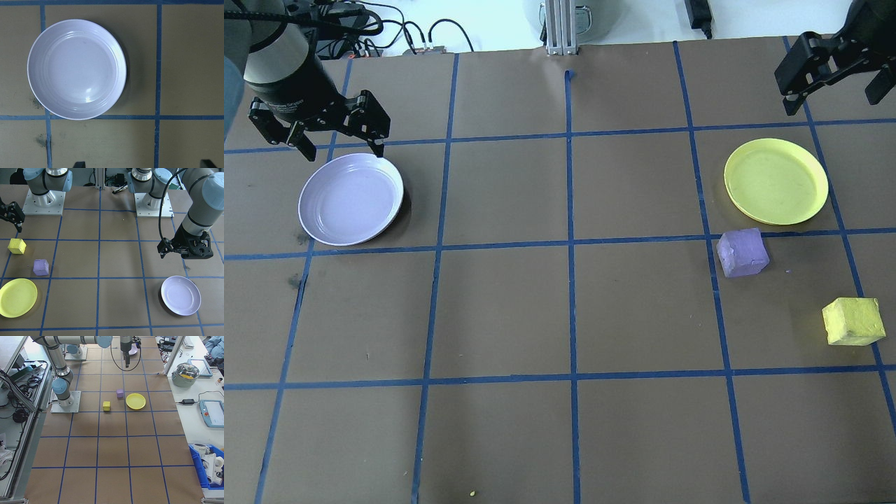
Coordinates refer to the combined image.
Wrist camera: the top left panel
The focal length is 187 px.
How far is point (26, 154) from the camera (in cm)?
42.3
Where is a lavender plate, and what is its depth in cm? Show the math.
Position in the image: (77, 68)
Opposite edges: (76, 19), (76, 120)
Apparent span = 120 - 19 = 101 px
Real span ≈ 20.0 cm
Distance = focal length × real span / apparent span = 187 × 20.0 / 101 = 37.0 cm
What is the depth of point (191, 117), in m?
0.41
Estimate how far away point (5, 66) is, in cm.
40.3
